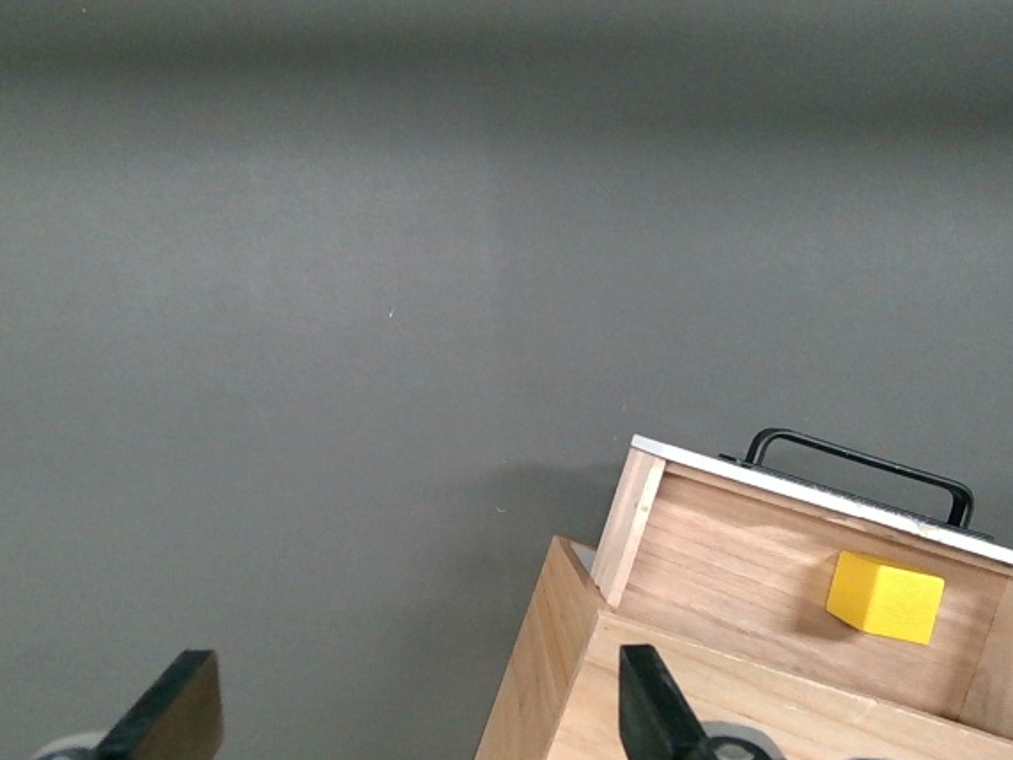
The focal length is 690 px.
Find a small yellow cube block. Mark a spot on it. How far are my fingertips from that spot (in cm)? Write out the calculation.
Where the fingertips would meet: pixel (422, 692), depth ≈ 16.4 cm
Small yellow cube block: pixel (891, 601), depth ≈ 46.8 cm
Forward = object depth - fingertip depth = 46.8 - 16.4 = 30.4 cm
Right of the fingertips ≈ 30.3 cm
Down from the fingertips ≈ 5.4 cm
Distance = sqrt(forward^2 + right^2 + down^2) = sqrt(30.4^2 + 30.3^2 + 5.4^2) = 43.3 cm
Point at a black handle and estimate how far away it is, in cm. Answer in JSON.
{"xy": [962, 496], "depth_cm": 48.6}
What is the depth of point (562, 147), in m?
0.605
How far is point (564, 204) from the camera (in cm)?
61.0
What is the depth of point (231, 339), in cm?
61.9
